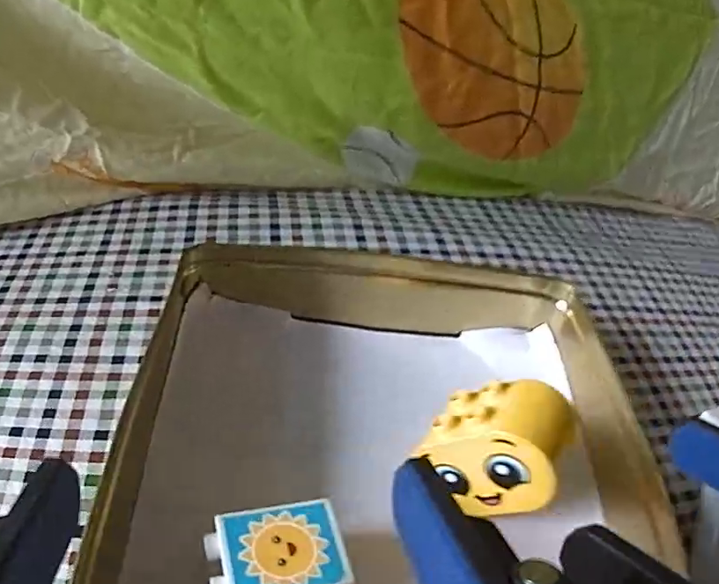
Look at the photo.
The camera is separated from point (402, 181) by 40.2 cm.
Between point (59, 77) and point (303, 521), the one more in the foreground is point (303, 521).
The depth of point (500, 284) is 26.5 cm.
From where the picture was taken, point (250, 446) is about 20.8 cm away.
Point (16, 261) has a depth from the camera of 29.4 cm.
